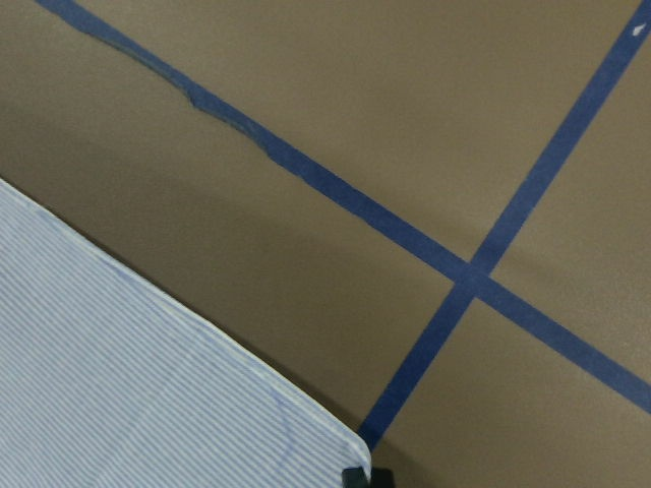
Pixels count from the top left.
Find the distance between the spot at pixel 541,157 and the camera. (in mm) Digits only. 201
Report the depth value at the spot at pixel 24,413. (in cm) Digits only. 20.2
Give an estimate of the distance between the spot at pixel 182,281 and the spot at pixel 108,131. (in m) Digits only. 0.075
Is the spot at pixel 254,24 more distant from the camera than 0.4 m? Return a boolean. false
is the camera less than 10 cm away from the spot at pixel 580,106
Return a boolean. false
